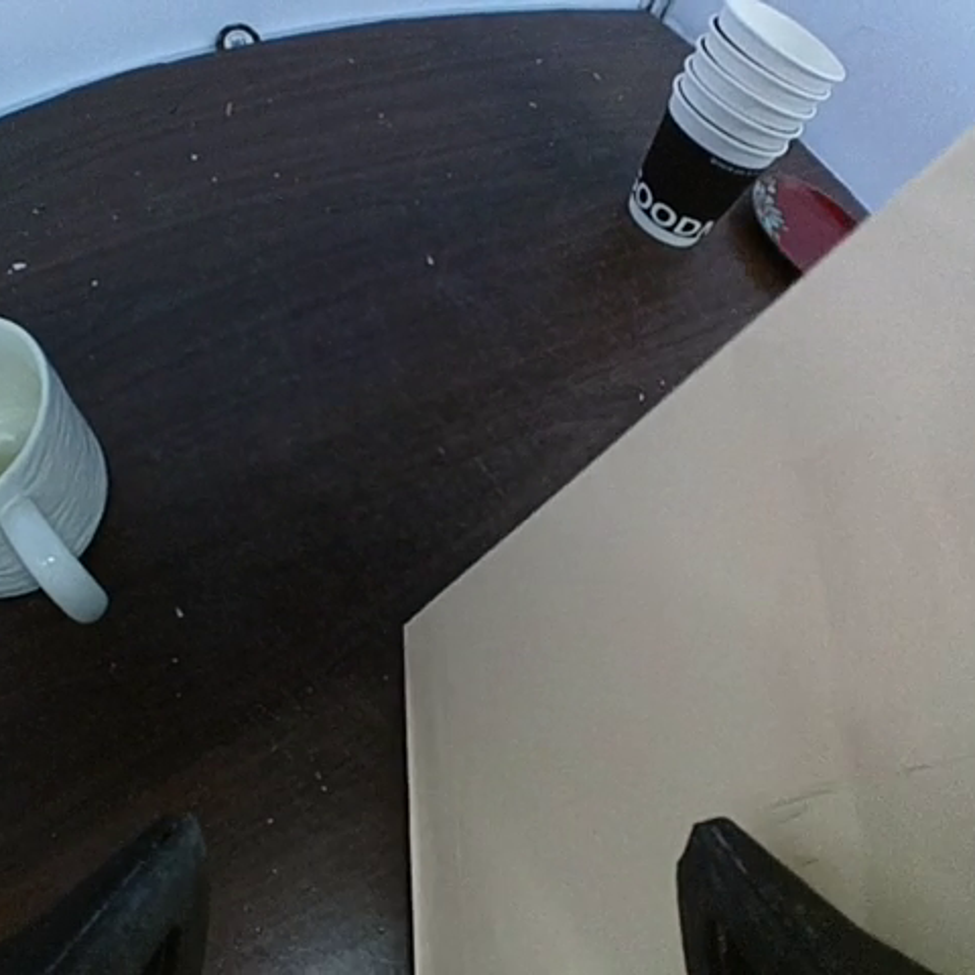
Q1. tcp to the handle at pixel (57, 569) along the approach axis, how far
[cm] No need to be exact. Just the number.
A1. 13

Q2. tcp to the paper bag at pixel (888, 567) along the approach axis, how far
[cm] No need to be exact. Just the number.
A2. 2

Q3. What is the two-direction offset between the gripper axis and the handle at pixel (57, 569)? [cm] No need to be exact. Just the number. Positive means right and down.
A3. -14, 2

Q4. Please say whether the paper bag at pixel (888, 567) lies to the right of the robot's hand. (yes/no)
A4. Yes.

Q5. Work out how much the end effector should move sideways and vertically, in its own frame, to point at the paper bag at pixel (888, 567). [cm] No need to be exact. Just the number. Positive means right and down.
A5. 7, -4

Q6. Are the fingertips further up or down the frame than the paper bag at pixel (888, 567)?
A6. Down.

